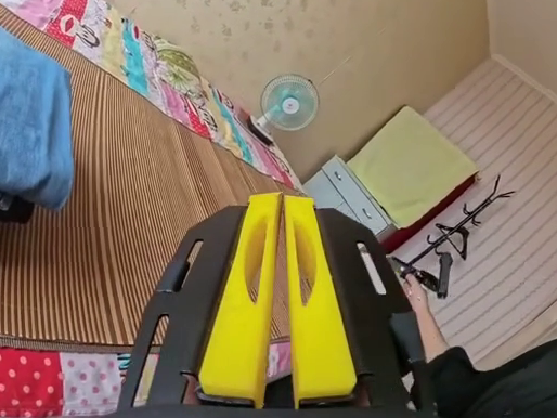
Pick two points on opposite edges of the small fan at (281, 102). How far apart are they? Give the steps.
Real size ~ 43.0 cm
Edges: (272, 79), (292, 130)
Size in pixels = sqrt((292 - 272)**2 + (130 - 79)**2) = 55 px
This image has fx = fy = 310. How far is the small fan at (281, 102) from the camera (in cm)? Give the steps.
Distance from the camera = focal length * real size / size in pixels = 310 * 43.0 / 55 = 242.4 cm
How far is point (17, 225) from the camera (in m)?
0.39
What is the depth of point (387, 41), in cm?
262.2
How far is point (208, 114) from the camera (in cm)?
171.9
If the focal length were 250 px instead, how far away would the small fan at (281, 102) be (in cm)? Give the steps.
Distance from the camera = focal length * real size / size in pixels = 250 * 43.0 / 55 = 195.5 cm
